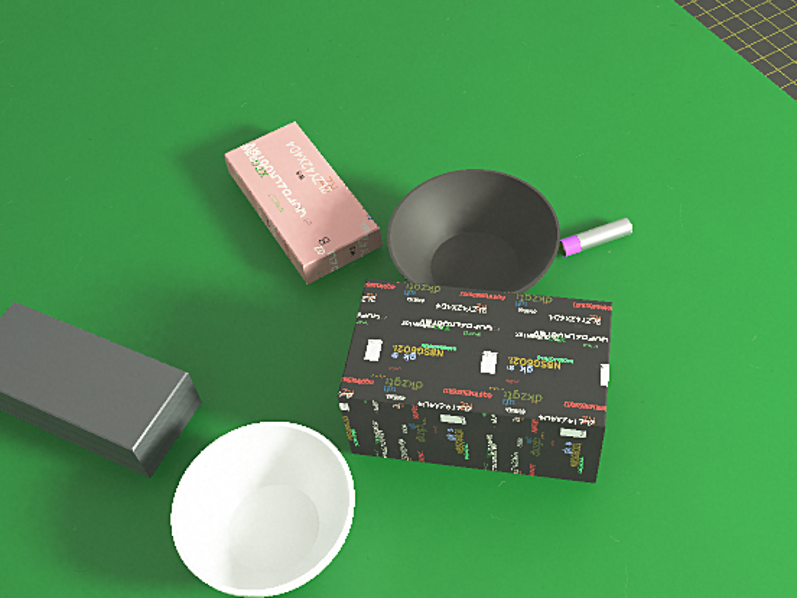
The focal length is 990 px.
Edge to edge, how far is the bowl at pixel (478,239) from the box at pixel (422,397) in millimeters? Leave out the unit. 5
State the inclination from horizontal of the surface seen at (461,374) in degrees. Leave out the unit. 0
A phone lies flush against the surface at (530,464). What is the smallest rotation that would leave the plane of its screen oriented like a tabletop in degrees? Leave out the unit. 90
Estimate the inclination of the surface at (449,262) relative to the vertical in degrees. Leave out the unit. 90
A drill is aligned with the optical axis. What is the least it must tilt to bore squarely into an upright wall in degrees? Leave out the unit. 54
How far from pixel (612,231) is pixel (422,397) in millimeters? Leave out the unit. 183
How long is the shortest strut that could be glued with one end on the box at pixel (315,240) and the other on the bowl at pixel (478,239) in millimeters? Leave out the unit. 20
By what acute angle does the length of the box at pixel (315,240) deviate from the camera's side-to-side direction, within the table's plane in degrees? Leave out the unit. 59
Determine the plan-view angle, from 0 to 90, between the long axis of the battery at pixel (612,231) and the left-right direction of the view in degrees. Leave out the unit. 20
